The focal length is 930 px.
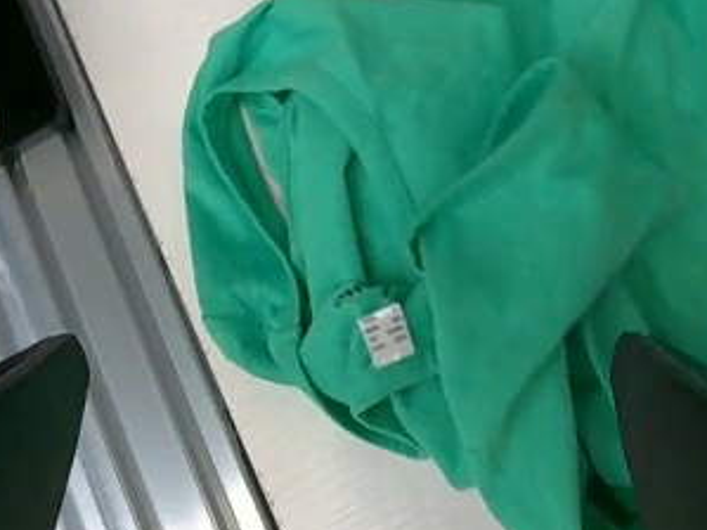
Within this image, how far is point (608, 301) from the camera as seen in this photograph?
0.956ft

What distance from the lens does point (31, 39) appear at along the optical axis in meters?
0.400

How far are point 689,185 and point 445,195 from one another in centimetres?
8.6

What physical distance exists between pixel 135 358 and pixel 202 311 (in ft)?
0.133

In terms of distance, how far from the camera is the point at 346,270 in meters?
0.317

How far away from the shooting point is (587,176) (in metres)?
0.279

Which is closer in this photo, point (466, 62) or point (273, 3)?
point (466, 62)

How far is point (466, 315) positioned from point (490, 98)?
0.249ft

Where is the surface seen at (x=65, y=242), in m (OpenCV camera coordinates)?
(-0.123, -0.010, 0.393)

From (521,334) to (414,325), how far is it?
0.039 metres

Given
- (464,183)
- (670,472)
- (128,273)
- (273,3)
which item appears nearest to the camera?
(670,472)

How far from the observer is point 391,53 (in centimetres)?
31.2

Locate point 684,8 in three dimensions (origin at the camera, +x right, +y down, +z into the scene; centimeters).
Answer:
(11.2, -8.7, 31.0)

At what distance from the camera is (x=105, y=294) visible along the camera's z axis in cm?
38.4

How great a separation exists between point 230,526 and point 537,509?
12.6 cm

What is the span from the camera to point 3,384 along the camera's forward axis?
0.119 m

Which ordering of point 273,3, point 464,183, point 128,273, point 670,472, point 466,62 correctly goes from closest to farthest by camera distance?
1. point 670,472
2. point 464,183
3. point 466,62
4. point 273,3
5. point 128,273

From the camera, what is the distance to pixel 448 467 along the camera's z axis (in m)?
0.317

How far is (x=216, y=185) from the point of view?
37.0 centimetres

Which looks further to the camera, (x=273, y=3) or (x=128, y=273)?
(x=128, y=273)

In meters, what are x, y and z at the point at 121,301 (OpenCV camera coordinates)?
(-0.096, 0.015, 0.382)

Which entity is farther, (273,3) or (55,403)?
(273,3)

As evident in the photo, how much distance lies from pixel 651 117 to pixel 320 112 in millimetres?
112
